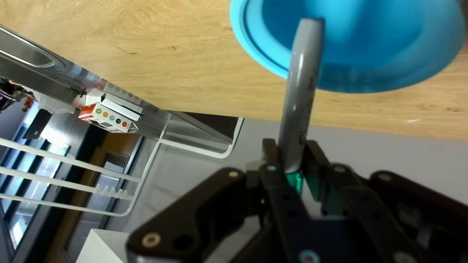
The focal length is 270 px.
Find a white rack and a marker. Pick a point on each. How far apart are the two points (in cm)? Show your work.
White rack: pixel (146, 168), depth ≈ 144.4 cm
Marker: pixel (301, 87), depth ≈ 13.2 cm
Difference in the image plane ≈ 56.1 cm
Depth difference = 144.4 − 13.2 = 131.2 cm
Total distance = √(difference in the image plane² + depth difference²) = √(56.1² + 131.2²) = 142.7 cm
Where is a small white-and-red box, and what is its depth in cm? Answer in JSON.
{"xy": [110, 117], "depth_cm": 112.1}
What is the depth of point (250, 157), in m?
1.025
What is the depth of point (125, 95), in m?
1.139
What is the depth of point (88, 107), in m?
1.128
